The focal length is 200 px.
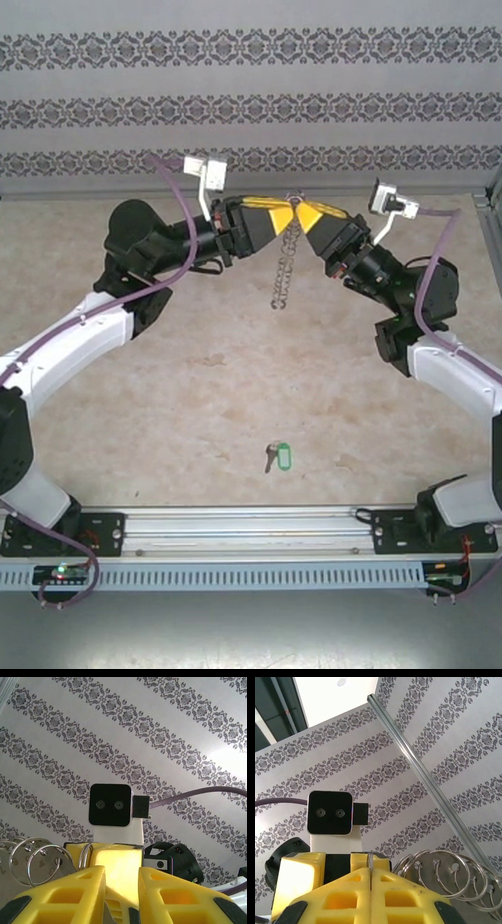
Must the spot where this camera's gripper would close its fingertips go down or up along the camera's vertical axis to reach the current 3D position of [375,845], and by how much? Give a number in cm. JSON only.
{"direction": "down", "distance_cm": 13.8}

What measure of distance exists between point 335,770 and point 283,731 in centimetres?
313.0

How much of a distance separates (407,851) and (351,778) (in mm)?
370

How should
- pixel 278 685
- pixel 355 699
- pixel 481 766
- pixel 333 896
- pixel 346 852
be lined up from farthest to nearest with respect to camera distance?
pixel 278 685 → pixel 355 699 → pixel 481 766 → pixel 346 852 → pixel 333 896

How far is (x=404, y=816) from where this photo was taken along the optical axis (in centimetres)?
83.1

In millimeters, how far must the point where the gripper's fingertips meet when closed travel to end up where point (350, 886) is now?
22

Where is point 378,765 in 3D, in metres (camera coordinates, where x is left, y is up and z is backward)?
(0.000, 0.147, -0.861)

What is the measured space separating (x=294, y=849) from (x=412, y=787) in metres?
0.677

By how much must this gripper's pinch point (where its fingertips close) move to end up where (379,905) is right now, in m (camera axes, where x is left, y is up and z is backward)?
(-0.003, 0.004, 0.031)

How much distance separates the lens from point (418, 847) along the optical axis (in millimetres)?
813

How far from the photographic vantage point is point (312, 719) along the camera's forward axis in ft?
7.852

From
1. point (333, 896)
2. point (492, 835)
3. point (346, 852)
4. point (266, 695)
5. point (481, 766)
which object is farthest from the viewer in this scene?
point (266, 695)

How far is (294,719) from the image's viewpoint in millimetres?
3103

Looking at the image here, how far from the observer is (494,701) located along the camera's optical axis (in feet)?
1.611

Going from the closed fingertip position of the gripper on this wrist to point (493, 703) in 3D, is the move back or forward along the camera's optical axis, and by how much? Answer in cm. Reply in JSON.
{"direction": "forward", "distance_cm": 40.2}

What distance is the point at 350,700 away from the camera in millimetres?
2058

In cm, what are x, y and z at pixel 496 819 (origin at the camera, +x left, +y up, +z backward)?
(-38.7, -6.4, -67.6)

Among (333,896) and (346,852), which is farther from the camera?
(346,852)

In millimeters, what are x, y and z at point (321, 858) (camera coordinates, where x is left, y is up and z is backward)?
(39, -40, -137)

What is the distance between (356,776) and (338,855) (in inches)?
26.55

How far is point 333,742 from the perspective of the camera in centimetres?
84.6

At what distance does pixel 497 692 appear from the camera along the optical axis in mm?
475

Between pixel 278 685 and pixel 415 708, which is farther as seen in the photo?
pixel 278 685

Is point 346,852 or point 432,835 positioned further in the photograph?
point 432,835

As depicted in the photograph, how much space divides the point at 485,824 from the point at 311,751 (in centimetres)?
72.0

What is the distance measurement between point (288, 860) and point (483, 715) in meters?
0.587

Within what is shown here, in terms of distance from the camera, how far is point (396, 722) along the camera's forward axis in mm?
880
